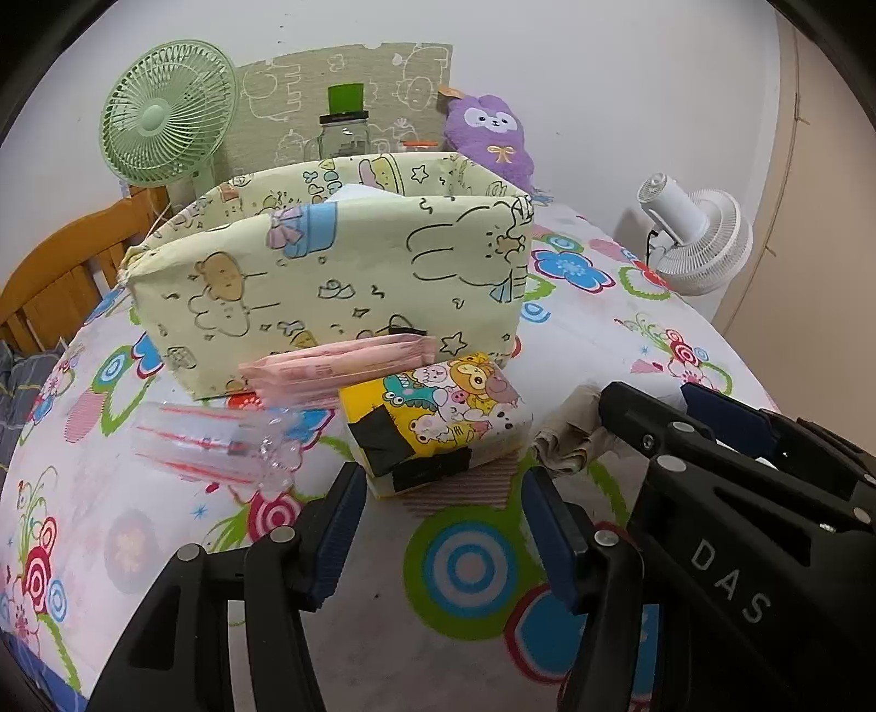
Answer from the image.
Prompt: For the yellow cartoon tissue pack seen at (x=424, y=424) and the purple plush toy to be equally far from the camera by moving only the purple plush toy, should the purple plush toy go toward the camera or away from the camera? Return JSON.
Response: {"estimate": "toward the camera"}

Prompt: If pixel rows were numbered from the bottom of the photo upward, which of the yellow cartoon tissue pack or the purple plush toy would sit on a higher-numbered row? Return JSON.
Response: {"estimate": "the purple plush toy"}

